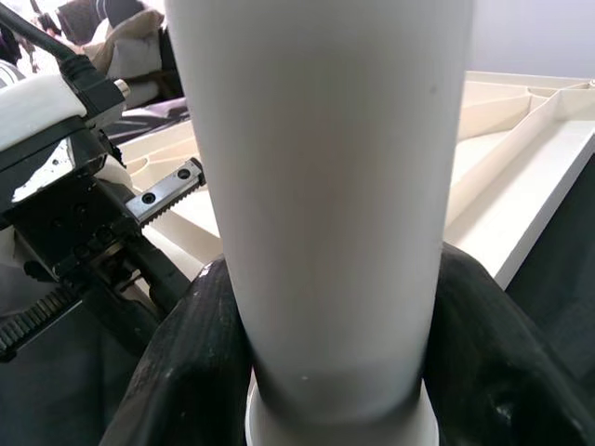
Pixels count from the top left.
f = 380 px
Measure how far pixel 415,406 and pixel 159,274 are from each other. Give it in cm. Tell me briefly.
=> The actual distance between pixel 415,406 and pixel 159,274 is close to 11.7 cm.
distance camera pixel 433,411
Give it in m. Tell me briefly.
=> Pixel 433,411 appears at a camera distance of 0.069 m.
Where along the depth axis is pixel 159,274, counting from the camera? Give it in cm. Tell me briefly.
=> Looking through the camera, pixel 159,274 is about 15.5 cm away.
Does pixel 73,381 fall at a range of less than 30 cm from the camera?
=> Yes
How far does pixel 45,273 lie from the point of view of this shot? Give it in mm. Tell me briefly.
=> In this image, the depth of pixel 45,273 is roughly 146 mm.
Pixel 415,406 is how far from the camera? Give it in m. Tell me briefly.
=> Measured from the camera, pixel 415,406 is 0.068 m away.
